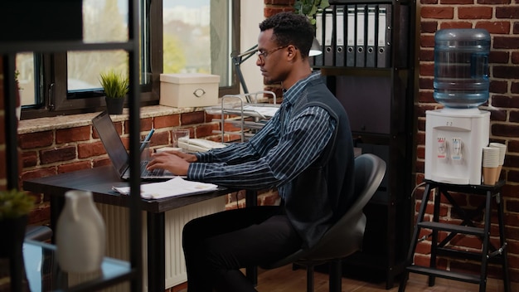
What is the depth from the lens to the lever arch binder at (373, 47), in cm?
398.8
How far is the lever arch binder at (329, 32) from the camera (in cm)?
411.7
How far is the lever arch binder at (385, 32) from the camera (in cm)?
394.5
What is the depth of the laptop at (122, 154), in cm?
295.5
